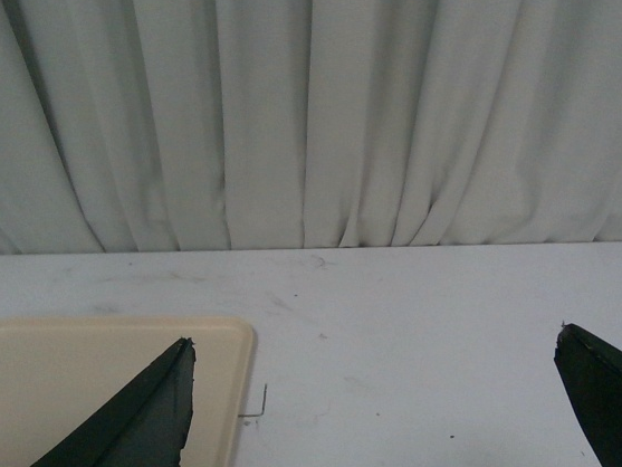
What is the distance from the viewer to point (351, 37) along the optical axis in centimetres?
44.9

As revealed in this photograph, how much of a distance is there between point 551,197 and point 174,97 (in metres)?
0.485

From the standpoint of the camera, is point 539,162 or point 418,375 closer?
point 418,375

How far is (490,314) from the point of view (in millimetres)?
508

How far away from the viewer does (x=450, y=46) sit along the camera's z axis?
45.5 cm

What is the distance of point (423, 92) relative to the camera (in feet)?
1.597

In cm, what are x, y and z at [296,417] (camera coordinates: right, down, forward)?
(-1.3, 16.4, 39.2)

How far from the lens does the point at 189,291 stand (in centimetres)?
55.8

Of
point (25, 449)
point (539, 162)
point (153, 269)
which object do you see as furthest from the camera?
point (153, 269)

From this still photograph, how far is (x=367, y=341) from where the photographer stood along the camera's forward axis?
475 millimetres

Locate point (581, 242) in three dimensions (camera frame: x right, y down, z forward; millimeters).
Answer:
(396, 14, 638)

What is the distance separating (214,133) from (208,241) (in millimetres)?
168

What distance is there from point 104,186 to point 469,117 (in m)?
0.452

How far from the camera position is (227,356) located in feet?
1.496

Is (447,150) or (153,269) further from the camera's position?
(153,269)

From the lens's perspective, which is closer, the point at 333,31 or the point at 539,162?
the point at 333,31

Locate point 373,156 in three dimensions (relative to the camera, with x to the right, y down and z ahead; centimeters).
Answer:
(7.7, -9.3, 54.5)

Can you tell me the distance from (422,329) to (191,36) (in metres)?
0.393

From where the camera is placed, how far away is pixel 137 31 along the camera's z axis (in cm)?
46.5

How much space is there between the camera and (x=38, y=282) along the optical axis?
0.579 metres

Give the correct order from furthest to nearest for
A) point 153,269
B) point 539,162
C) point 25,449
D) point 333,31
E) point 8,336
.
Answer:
1. point 153,269
2. point 539,162
3. point 8,336
4. point 333,31
5. point 25,449

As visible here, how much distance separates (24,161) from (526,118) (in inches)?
23.61

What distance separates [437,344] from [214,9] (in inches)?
16.23
